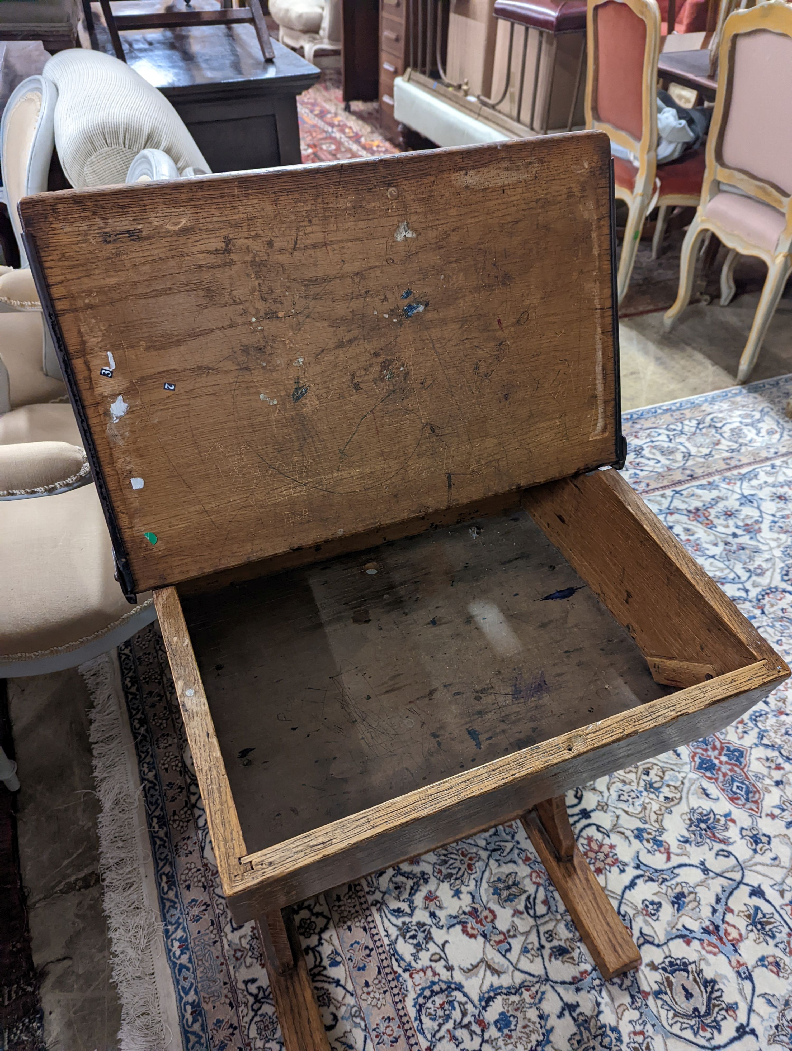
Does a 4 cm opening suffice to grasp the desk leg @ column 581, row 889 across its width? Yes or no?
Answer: No.
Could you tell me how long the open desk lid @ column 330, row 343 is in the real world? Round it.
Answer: 55 cm.
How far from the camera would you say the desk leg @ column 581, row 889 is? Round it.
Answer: 120 cm.
